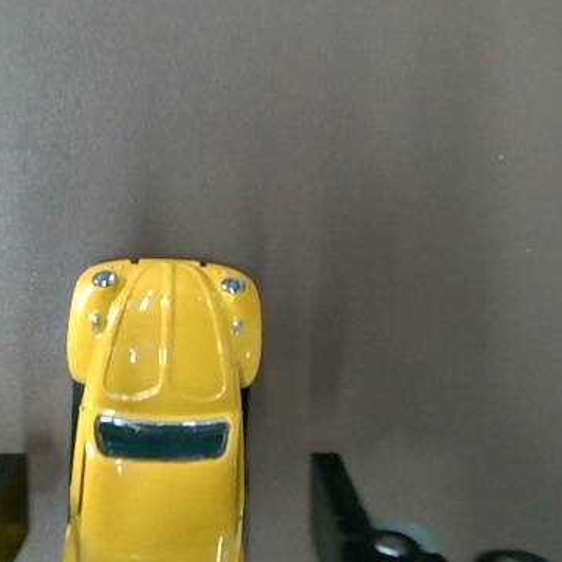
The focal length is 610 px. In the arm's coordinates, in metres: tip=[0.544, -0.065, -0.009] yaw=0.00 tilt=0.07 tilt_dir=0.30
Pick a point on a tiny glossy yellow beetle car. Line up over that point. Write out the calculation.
Tiny glossy yellow beetle car: pixel (159, 435)
Spot straight below the gripper: (169, 474)
Error right in the image ≈ -0.002 m
Error up in the image ≈ 0.022 m
Image right, in the arm's axes = (cos(yaw), sin(yaw)) = (cos(0.00), sin(0.00)) = (1.000, 0.000)
Image up, in the arm's axes = (-sin(yaw), cos(yaw)) = (0.000, 1.000)
Move = error right × image right + error up × image up = -0.002 × (1.000, 0.000) + 0.022 × (0.000, 1.000) = (-0.002, 0.022) m
New position = tip + move = (0.544, -0.065) + (-0.002, 0.022) = (0.542, -0.043) m
Distance to move = √((-0.002)² + 0.022²) = 0.022 m
Lined up already (within 0.02 m)? 0.022 ≥ 0.02, so no
